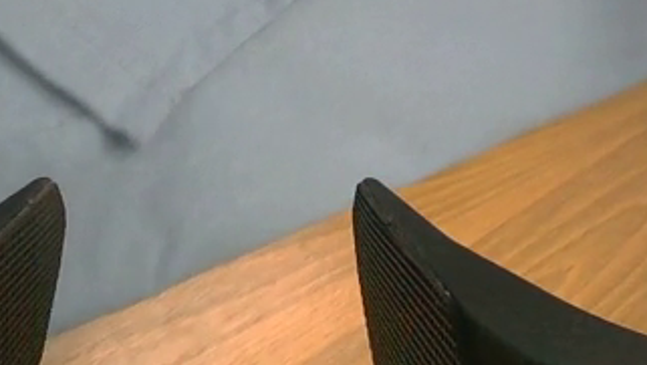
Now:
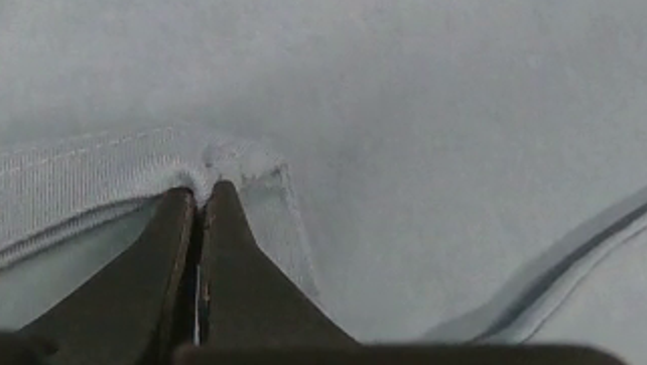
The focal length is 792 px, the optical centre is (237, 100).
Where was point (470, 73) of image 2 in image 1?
out of view
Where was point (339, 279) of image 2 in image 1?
out of view
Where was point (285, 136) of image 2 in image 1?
out of view
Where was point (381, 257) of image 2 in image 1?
out of view
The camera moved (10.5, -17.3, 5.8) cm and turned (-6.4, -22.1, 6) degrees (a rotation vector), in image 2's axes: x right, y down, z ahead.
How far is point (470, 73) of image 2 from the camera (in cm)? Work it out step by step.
In image 1: out of view, so can't triangulate
Depth ≈ 20.0 cm
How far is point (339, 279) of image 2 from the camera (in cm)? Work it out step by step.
In image 1: out of view, so can't triangulate
Depth ≈ 18.8 cm
